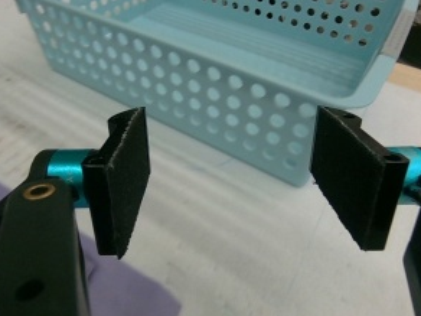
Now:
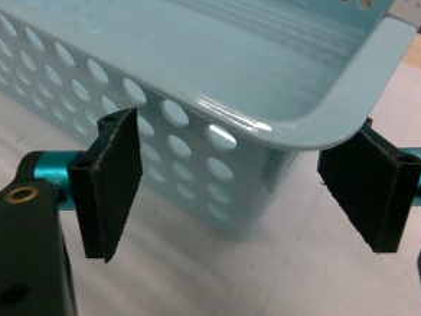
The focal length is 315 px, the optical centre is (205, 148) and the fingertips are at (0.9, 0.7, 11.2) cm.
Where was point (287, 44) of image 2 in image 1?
[311, 71]
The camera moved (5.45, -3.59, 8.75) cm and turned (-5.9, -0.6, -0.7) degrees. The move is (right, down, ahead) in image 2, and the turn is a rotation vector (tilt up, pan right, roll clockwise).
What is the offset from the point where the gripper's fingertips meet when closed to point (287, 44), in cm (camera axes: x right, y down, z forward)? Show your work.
Same point in image 1: (311, 71)
Lens distortion: small
Without the rotation = (311, 71) rotated by (5.9, 0.6, 0.7) degrees = (319, 37)
Parallax in x = 319 - 287 = 32 px
Pixels from centre = 319 - 205 = 114 px
Depth = (focal length * move right - pixels from centre * move ahead) / parallax = (315 * 5.45 - 114 * 8.75) / 32 = (1716.75 - 997.5) / 32 = 719.25 / 32 = 22.5 cm
Right of the camera = (x - centre x) * depth / focal length = (287 - 205) * 22.5 / 315 = 5.9 cm
Down from the camera = (y - centre y) * depth / focal length = (44 - 148) * 22.5 / 315 = -7.4 cm
Offset = (right, down, depth) - fingertips = (5.9, -7.4, 22.5) - (0.9, 0.7, 11.2) = (5.0, -8.1, 11.3) cm
Would the fingertips close on that exact spot? no
